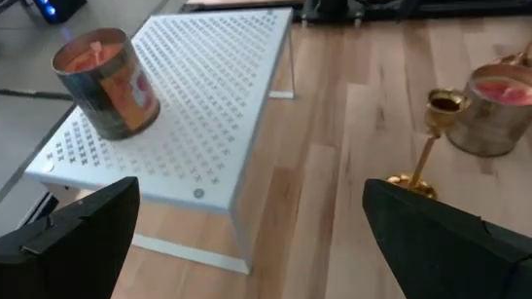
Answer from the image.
- In the camera view, which side of the candle jar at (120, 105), right or left, faces away from the gripper?
- left
- To move the candle jar away from the middle of the image, do I slide it right or left?
- left
